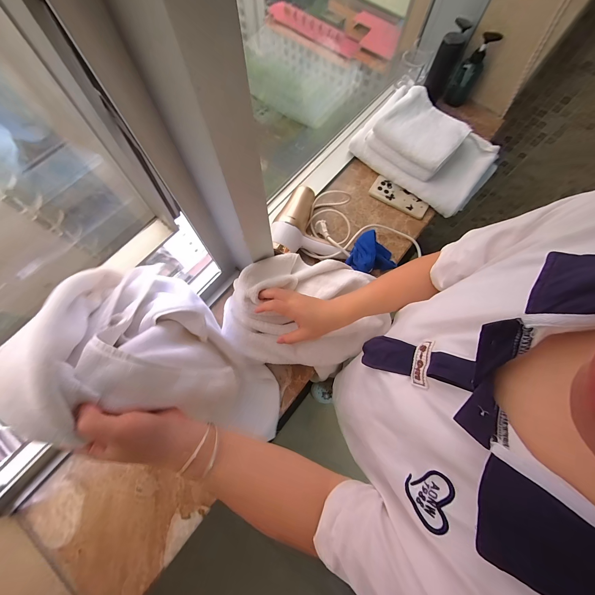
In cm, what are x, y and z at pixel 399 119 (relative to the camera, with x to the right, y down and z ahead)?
(25.9, -45.1, 64.8)

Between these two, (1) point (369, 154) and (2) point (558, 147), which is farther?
(2) point (558, 147)

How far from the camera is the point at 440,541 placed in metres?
0.20

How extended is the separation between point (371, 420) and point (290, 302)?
0.22 meters

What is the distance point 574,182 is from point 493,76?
0.57 m

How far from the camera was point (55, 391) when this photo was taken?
23.5cm

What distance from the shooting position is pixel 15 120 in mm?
518

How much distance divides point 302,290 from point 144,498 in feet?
1.69

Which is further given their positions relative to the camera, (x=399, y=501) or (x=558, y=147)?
(x=558, y=147)

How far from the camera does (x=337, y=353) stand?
1.834 ft

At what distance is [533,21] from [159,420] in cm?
121.1

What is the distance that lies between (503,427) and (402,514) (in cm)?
13.0

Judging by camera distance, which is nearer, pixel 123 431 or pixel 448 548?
pixel 448 548

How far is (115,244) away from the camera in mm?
673

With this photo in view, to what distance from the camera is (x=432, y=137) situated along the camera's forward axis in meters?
0.66

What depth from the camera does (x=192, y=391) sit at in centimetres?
32.7

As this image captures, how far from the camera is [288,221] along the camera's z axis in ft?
1.97

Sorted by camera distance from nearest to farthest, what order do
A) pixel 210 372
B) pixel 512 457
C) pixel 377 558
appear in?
pixel 512 457, pixel 377 558, pixel 210 372

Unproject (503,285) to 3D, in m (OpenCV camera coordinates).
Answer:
(0.209, -0.013, 0.260)

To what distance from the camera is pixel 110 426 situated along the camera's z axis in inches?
9.71

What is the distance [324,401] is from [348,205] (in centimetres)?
100.6

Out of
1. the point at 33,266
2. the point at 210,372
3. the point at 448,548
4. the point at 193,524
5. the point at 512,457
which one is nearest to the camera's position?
the point at 512,457

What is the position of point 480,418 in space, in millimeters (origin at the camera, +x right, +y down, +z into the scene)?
(138, 91, 193)
